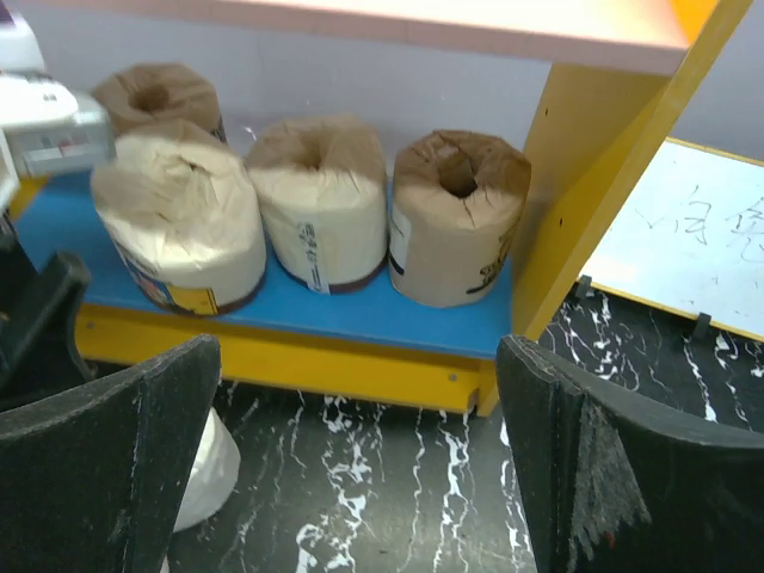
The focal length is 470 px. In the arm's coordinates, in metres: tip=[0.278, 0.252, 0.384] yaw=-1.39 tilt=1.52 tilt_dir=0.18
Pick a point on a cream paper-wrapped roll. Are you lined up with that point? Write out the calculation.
Cream paper-wrapped roll: at (176, 199)
Where the gripper would land if it went straight down: (369, 538)
Offset right in the picture ≈ -0.133 m
Offset up in the picture ≈ 0.175 m
Picture right, in the arm's axes = (cos(yaw), sin(yaw)) = (cos(-1.39), sin(-1.39)) = (0.180, -0.984)
Picture up, in the arm's axes = (-sin(yaw), cos(yaw)) = (0.984, 0.180)
Move = offset right × picture right + offset up × picture up = -0.133 × (0.180, -0.984) + 0.175 × (0.984, 0.180) = (0.148, 0.162) m
Goal = tip + move = (0.278, 0.252) + (0.148, 0.162) = (0.426, 0.414) m
Distance to move = √(0.148² + 0.162²) = 0.219 m
Lined up (within 0.02 m)? 0.219 ≥ 0.02, so no
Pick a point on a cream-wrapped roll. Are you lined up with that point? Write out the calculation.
Cream-wrapped roll: at (316, 172)
Where the gripper would land if it went straight down: (369, 538)
Offset right in the picture ≈ -0.036 m
Offset up in the picture ≈ 0.207 m
Picture right, in the arm's axes = (cos(yaw), sin(yaw)) = (cos(-1.39), sin(-1.39)) = (0.180, -0.984)
Picture up, in the arm's axes = (-sin(yaw), cos(yaw)) = (0.984, 0.180)
Move = offset right × picture right + offset up × picture up = -0.036 × (0.180, -0.984) + 0.207 × (0.984, 0.180) = (0.197, 0.073) m
Goal = tip + move = (0.278, 0.252) + (0.197, 0.073) = (0.475, 0.325) m
Distance to move = √(0.197² + 0.073²) = 0.210 m
Lined up (within 0.02 m)? 0.210 ≥ 0.02, so no
